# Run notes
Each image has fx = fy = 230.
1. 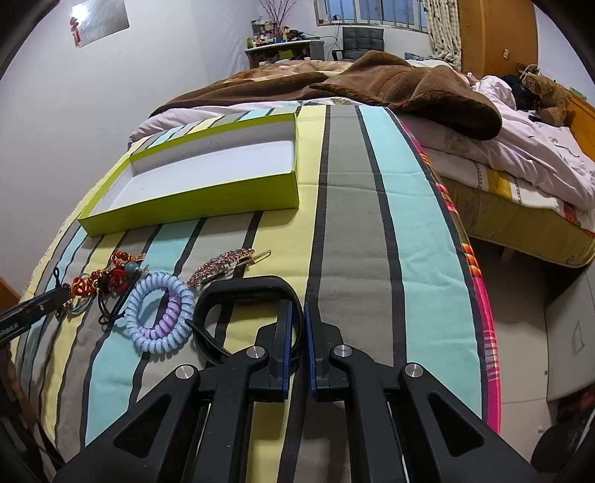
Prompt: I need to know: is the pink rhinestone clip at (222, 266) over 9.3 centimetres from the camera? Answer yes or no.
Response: yes

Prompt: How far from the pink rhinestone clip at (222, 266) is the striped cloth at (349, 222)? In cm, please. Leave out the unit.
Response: 9.7

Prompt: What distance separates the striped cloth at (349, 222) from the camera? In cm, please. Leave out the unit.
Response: 16.6

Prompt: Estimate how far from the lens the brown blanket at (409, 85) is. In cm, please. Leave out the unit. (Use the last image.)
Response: 40.4

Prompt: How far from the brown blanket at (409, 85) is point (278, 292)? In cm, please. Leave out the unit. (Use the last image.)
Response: 58.6

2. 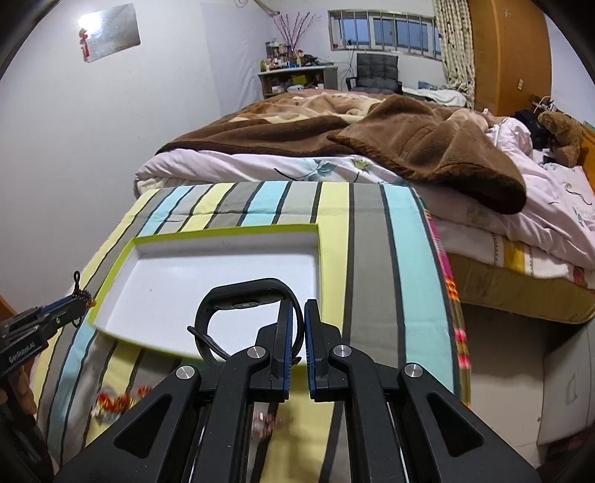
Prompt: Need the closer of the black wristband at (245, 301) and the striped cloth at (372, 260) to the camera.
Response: black wristband

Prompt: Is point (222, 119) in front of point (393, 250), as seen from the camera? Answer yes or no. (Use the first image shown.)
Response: no

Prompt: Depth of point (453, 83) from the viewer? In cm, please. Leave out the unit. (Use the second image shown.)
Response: 135.3

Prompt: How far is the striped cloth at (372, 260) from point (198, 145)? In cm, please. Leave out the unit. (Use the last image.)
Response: 66.0

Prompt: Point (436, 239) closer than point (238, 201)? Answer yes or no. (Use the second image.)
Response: yes

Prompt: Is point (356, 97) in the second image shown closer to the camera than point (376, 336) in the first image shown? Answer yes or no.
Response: no

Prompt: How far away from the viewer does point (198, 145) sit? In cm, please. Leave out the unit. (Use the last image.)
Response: 63.7

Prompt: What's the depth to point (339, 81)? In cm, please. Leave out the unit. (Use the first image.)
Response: 52.0

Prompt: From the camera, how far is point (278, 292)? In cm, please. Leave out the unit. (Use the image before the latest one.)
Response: 12.4

